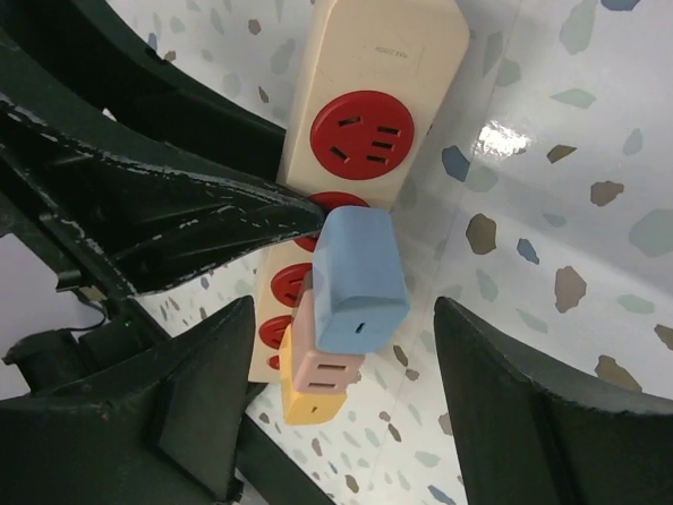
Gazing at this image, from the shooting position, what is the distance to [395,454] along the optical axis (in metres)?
0.30

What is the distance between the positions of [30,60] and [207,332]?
0.09m

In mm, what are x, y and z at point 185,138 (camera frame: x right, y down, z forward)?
(-64, -48, 190)

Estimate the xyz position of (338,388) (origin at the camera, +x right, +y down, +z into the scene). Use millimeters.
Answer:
(1, 61, 199)

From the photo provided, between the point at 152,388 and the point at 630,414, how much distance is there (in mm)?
69

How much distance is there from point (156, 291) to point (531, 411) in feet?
0.48

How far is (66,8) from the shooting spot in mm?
154

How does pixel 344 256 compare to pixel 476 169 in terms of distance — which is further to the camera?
pixel 476 169

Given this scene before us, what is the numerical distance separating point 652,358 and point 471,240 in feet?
0.26

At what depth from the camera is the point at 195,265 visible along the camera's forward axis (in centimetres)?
17.9

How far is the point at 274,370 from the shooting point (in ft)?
0.90

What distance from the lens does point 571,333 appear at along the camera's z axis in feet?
0.59

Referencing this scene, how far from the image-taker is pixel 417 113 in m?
0.15

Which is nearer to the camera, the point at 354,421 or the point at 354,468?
the point at 354,421

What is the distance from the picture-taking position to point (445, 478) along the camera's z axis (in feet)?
0.89

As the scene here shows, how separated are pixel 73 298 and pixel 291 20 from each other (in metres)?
0.77

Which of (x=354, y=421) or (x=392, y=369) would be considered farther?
(x=354, y=421)

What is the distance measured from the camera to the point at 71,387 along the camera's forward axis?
0.08 m

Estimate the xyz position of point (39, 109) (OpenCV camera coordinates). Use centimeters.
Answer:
(-8.1, -3.9, 12.1)

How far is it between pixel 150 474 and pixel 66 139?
0.10 m

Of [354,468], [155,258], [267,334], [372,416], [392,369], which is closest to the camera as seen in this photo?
[155,258]

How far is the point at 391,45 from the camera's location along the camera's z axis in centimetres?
13.2

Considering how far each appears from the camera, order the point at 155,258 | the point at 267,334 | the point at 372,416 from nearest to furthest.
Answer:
the point at 155,258, the point at 267,334, the point at 372,416
